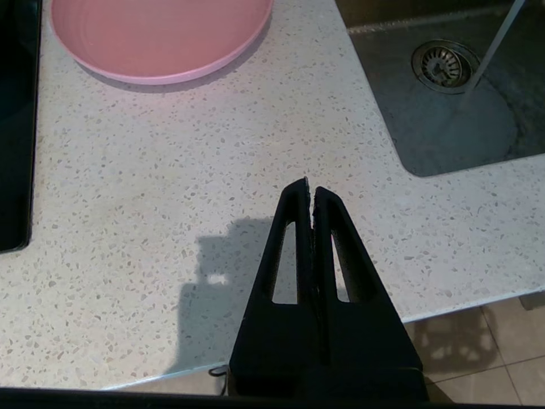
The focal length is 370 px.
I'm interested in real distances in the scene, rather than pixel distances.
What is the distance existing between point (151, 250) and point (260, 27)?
0.692 ft

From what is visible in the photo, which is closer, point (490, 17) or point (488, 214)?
point (488, 214)

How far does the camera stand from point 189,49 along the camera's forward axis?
0.343 m

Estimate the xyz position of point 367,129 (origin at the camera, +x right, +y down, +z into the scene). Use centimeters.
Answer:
(7.9, -6.3, 31.0)

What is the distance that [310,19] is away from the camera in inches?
14.33

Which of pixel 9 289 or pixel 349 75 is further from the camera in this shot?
pixel 349 75

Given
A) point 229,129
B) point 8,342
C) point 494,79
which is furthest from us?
point 494,79

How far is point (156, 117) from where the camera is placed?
1.017 feet

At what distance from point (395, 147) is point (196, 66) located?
0.189m

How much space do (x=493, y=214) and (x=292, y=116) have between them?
0.176 m

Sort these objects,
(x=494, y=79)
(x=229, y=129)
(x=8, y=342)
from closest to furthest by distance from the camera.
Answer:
1. (x=8, y=342)
2. (x=229, y=129)
3. (x=494, y=79)

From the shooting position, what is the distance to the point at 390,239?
0.893 ft

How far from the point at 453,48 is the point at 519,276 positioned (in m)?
0.549

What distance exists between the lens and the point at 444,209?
11.10 inches

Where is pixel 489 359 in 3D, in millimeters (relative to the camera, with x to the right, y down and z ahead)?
(585, 419, 986)

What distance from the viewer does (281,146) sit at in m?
0.301

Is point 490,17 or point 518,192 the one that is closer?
point 518,192

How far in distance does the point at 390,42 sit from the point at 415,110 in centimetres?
14.5

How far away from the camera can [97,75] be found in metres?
0.326

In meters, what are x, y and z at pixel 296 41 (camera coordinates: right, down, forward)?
(0.022, -0.154, 0.351)

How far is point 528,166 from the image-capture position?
0.299m

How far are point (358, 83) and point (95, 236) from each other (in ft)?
0.826

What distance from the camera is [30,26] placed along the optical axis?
0.347 m
